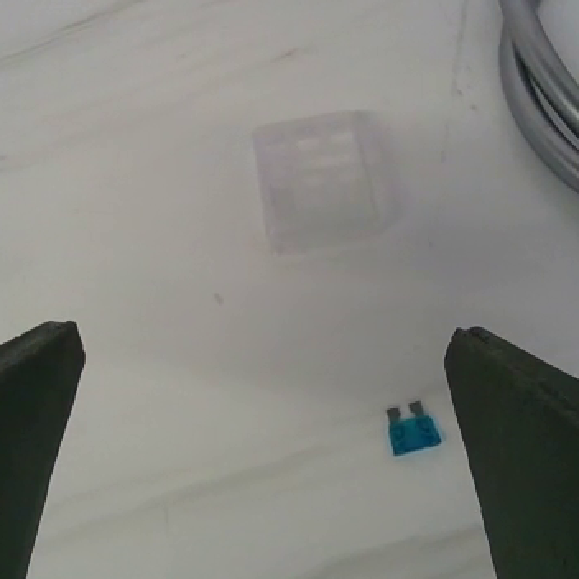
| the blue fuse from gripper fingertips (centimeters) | 13.1 |
